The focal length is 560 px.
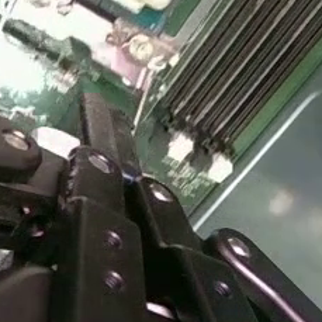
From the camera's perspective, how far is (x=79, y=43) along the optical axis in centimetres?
22.1

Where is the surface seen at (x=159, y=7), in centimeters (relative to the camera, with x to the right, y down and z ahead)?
(-0.1, -5.7, 21.1)

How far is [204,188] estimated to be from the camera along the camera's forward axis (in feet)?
0.88

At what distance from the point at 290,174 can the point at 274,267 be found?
0.362ft

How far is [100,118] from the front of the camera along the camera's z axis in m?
0.15

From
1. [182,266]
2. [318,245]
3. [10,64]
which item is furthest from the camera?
[10,64]

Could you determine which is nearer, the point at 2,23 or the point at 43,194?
the point at 43,194

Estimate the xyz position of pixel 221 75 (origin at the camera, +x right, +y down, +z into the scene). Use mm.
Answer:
(24, -35, 235)

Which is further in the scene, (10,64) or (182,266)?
(10,64)

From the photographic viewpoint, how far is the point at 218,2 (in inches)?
8.69

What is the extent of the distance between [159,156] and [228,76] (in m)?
0.05

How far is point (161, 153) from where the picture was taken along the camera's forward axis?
25.3cm

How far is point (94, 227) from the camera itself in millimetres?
93

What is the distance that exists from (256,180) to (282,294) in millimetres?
133

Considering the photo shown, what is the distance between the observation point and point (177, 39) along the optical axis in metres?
0.22

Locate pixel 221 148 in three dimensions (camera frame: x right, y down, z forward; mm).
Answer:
(24, -5, 244)

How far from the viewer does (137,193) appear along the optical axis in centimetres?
12.9

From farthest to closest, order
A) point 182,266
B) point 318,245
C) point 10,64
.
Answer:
point 10,64
point 318,245
point 182,266

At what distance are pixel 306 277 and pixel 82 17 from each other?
0.401 ft

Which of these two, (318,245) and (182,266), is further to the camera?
(318,245)

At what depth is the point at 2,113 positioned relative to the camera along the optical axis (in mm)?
231

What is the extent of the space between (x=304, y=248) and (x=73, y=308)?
146mm
